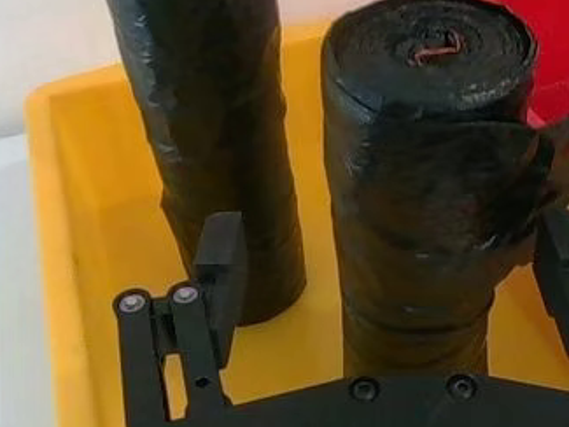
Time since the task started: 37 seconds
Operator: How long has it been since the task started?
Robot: 37 seconds
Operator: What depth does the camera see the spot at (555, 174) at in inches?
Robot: Approximately 6.0 in.
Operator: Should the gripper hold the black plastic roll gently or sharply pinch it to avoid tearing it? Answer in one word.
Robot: Gently
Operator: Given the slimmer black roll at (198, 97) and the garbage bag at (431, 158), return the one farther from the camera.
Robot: The slimmer black roll.
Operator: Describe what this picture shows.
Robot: A black gripper reaches toward two rolls of shiny black plastic standing in a yellow bin, with something red at the upper right.
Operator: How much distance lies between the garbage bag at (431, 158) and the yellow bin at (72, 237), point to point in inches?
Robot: Approximately 6.1 in.
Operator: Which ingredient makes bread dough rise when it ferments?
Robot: Yeast
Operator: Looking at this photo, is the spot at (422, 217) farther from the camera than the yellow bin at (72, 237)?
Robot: No.
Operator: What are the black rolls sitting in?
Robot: They are sitting in a yellow plastic bin.
